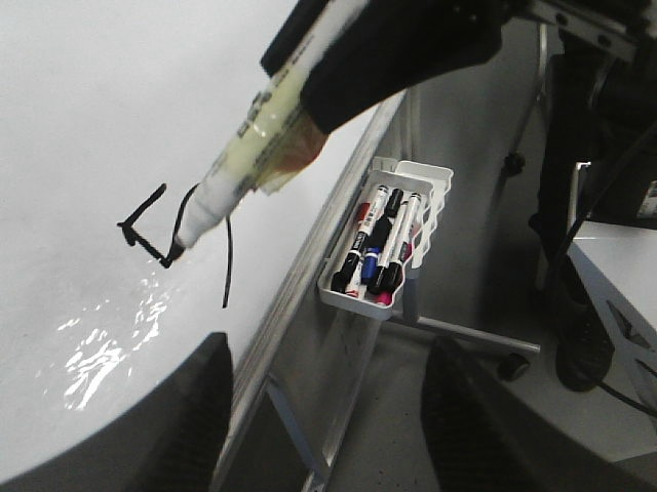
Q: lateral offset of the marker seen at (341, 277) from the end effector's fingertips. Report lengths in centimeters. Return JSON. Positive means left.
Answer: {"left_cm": -1.9}
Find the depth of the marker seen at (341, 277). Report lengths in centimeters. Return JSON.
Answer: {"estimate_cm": 54.8}
